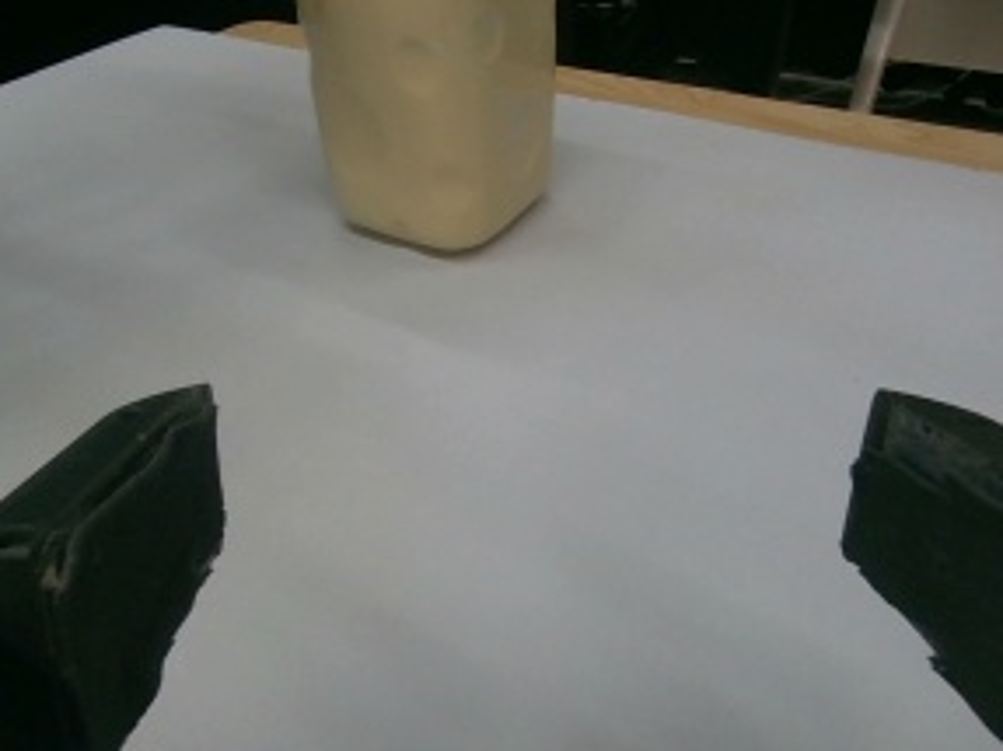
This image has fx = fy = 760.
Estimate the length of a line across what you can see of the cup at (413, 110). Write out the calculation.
Real size ≈ 9.6 cm
Endpoints: (319, 110), (550, 110)
Size in the image = 550 - 319 = 231 px
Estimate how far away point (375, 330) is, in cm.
29.0
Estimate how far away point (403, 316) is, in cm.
29.5
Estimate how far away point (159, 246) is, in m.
0.350
